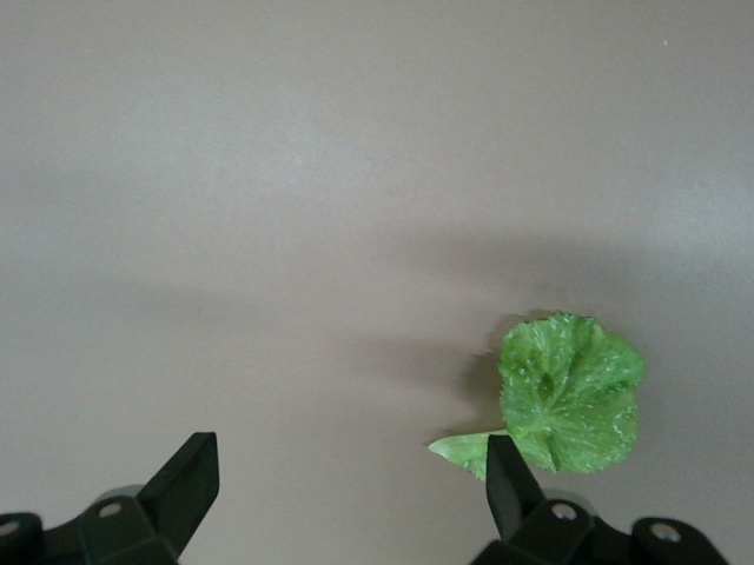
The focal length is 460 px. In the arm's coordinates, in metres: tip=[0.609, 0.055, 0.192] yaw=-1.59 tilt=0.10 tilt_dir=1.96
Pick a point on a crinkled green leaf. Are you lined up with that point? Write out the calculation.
Crinkled green leaf: at (571, 373)
Spot straight below the gripper: (391, 333)
Gap right in the image ≈ 0.135 m
Gap up in the image ≈ -0.027 m
Image right, in the arm's axes = (cos(yaw), sin(yaw)) = (cos(-1.59), sin(-1.59)) = (-0.019, -1.000)
Image up, in the arm's axes = (-sin(yaw), cos(yaw)) = (1.000, -0.019)
Move = gap right · image right + gap up · image up = 0.135 · (-0.019, -1.000) + (-0.027) · (1.000, -0.019) = (-0.030, -0.134) m
Target = tip + move = (0.609, 0.055) + (-0.030, -0.134) = (0.579, -0.079) m
Length of the move = √((-0.030)² + (-0.134)²) = 0.137 m
Lined up (within 0.02 m)? 0.137 ≥ 0.02, so no
